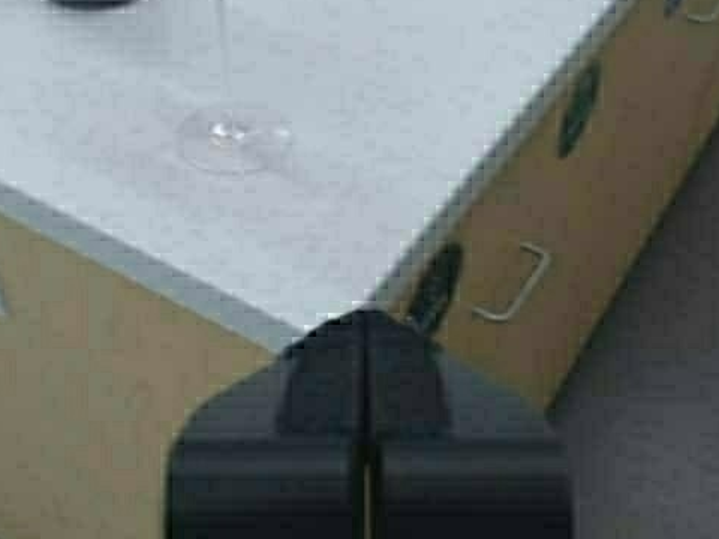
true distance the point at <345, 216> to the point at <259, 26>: 0.221 m
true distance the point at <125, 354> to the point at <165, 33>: 0.235 m
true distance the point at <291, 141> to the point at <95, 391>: 0.292 m
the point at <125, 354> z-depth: 0.719 m
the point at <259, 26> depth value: 0.739 m
